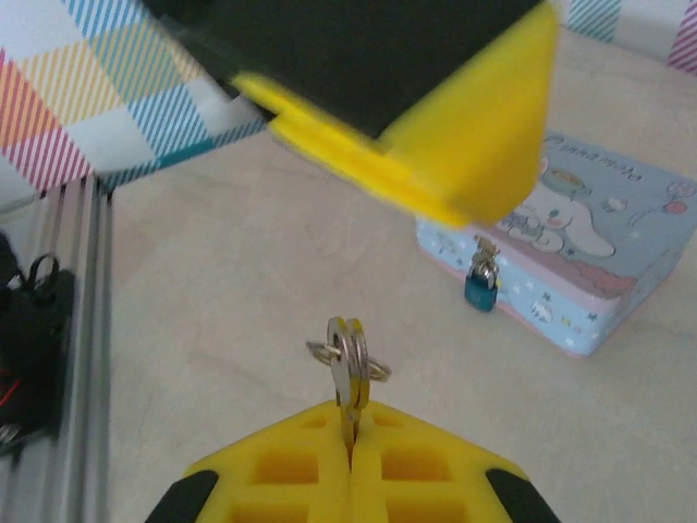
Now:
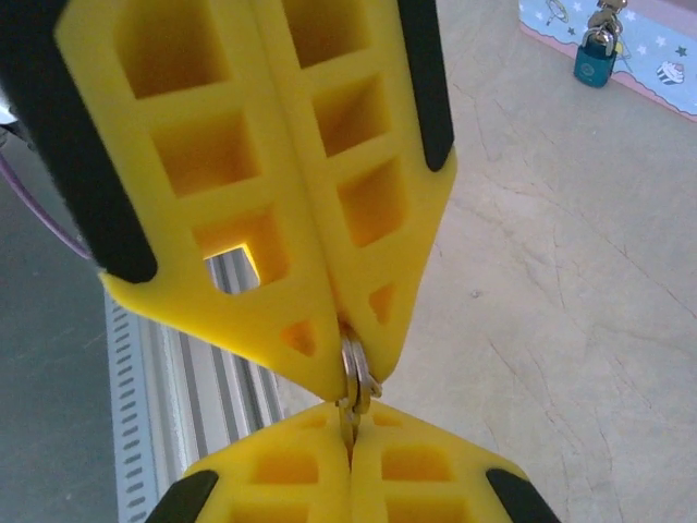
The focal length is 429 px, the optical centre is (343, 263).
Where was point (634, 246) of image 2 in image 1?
hidden
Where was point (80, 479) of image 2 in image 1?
out of view
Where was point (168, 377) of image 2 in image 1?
out of view
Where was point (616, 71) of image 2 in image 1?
[499, 300]
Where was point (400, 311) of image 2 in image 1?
moved
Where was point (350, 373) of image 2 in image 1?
moved
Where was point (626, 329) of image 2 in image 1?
out of view
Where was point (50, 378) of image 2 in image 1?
out of view
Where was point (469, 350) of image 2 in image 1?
out of view
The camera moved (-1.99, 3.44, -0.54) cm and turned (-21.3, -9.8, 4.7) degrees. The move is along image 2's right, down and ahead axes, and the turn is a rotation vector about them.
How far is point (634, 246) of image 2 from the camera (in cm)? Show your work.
Match in image 1: hidden, so can't triangulate
Depth by eye ≈ 26.4 cm
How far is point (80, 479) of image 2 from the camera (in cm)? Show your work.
Match in image 1: out of view, so can't triangulate
Depth by eye ≈ 36.4 cm
